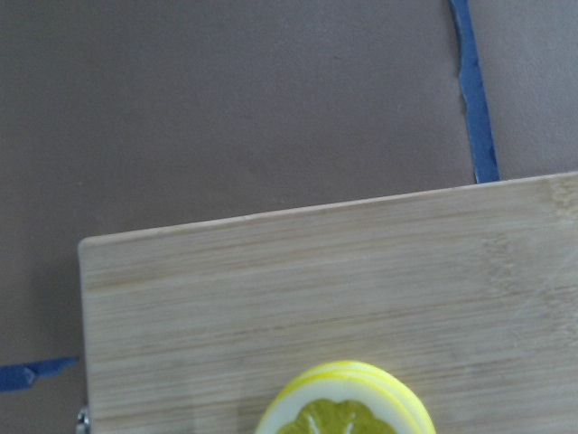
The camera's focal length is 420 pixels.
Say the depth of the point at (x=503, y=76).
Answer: ~18.2 cm
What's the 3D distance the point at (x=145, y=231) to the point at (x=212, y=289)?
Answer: ~3.4 cm
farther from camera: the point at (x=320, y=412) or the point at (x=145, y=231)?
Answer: the point at (x=145, y=231)
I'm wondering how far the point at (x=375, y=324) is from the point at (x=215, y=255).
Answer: ~6.4 cm
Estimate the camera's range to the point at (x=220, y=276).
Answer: ~15.5 cm
